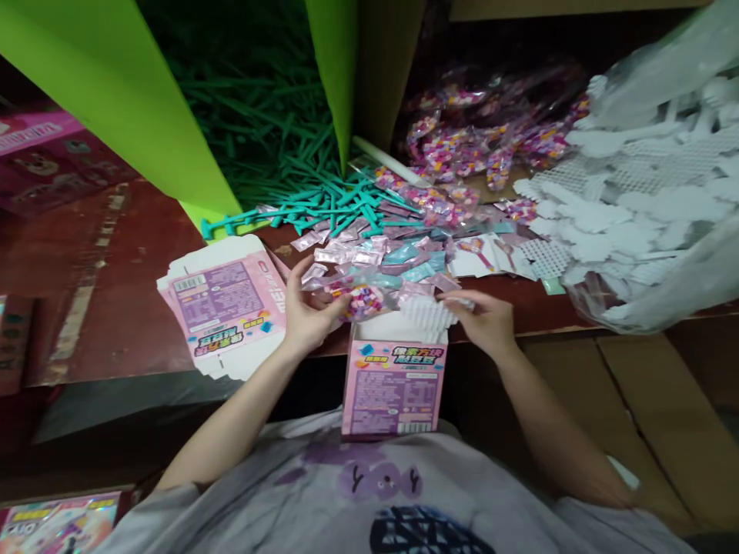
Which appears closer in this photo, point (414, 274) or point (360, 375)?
point (360, 375)

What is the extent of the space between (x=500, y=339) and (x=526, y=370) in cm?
5.7

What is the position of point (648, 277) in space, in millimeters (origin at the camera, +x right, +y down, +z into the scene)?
(440, 1, 420)

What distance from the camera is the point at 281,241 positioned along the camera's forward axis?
1.436 ft

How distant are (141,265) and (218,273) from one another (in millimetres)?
152

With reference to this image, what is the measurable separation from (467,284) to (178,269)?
0.491 metres

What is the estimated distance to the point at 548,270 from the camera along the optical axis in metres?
0.447

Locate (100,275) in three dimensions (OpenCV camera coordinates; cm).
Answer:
(-45.9, -0.2, 38.6)

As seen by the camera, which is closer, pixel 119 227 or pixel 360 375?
pixel 360 375

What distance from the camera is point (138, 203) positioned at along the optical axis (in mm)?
450

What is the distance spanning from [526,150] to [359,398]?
2.153ft

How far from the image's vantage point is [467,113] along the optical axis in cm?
47.7

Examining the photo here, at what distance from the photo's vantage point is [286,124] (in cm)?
43.4

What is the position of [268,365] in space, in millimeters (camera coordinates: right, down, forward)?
(-109, 125, 256)

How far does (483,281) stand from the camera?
0.442 metres

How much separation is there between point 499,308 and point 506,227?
27.0 centimetres

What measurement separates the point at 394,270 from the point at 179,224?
1.371ft

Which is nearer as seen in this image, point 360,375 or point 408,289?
point 360,375

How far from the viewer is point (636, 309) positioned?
0.411 m

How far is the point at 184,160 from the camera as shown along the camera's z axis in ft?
1.042

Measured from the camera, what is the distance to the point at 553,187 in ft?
1.529
